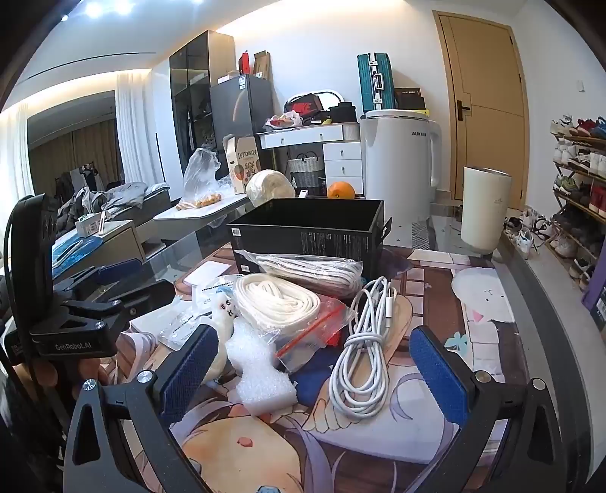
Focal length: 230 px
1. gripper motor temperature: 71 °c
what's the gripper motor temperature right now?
the gripper motor is at 71 °c.
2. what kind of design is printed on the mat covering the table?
anime-style character art
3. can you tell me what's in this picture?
a gripper is held over a table with an anime-style mat, some bundled white cables and a black bin, in a room with a desk, a door and a shoe rack.
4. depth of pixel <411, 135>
It's 35.0 cm away.
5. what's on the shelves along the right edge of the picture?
pairs of shoes
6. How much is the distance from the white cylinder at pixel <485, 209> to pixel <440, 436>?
It comes to 30.0 cm.
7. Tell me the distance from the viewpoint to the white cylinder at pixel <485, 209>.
It's roughly 26.4 cm from the lens.
